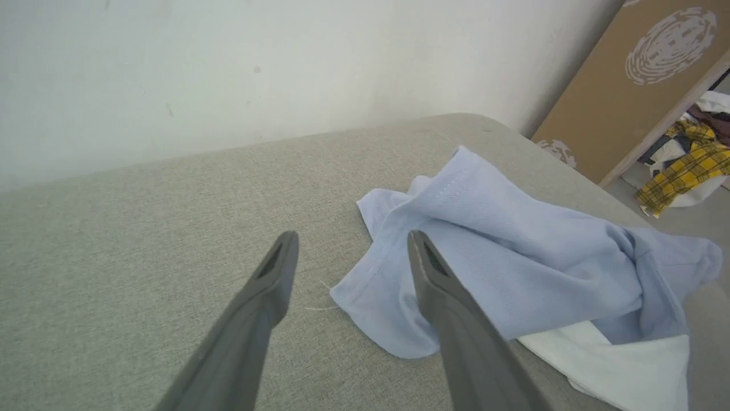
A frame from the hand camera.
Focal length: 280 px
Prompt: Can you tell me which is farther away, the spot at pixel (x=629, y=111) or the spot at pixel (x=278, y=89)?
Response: the spot at pixel (x=629, y=111)

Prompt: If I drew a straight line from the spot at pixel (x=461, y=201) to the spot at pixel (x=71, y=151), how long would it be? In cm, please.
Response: 47.6 centimetres

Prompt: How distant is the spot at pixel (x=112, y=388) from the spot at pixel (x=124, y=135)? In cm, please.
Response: 35.2 centimetres

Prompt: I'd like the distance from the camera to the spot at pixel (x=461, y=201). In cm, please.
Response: 18.2 centimetres

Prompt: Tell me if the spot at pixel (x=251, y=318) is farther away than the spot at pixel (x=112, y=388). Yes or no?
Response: no

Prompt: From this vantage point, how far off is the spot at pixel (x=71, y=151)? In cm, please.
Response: 34.7 centimetres

